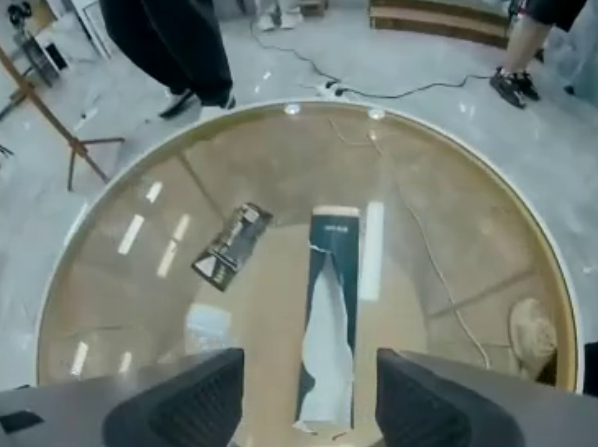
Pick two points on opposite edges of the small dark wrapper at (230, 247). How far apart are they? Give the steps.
Actual size ≈ 9.1 cm
Edge pixels: (205, 281), (260, 208)
Size in the image = sqrt((260 - 205)^2 + (281 - 208)^2) = 91 px
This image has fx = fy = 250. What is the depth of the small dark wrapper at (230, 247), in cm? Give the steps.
Depth = focal length * actual size / size in the image = 250 * 9.1 / 91 = 25.0 cm
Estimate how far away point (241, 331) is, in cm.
43.6
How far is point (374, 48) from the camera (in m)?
1.41
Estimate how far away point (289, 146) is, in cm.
40.1
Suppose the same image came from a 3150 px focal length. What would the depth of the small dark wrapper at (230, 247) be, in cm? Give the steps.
Depth = focal length * actual size / size in the image = 3150 * 9.1 / 91 = 315.0 cm
